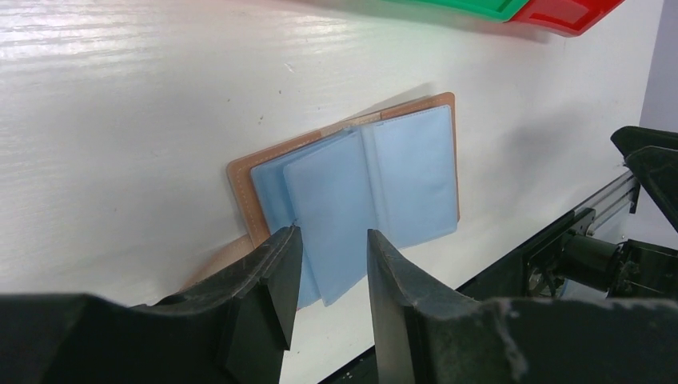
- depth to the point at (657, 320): 3 centimetres.
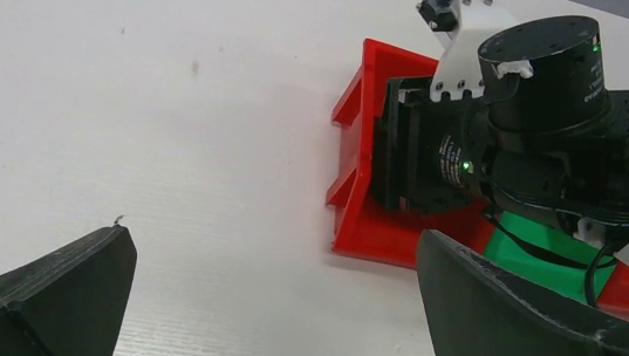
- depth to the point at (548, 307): 9 centimetres.
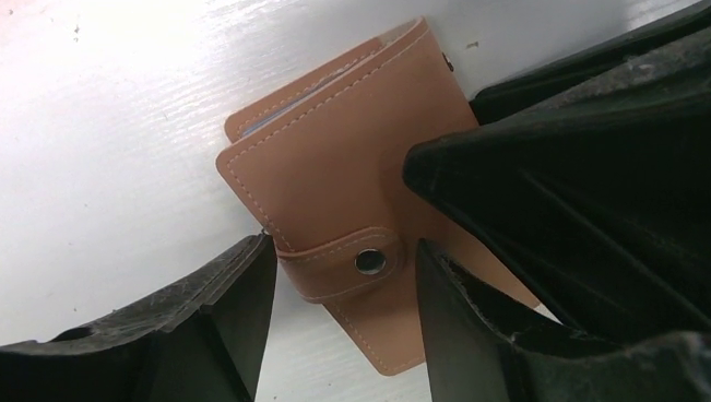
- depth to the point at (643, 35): 12 centimetres.
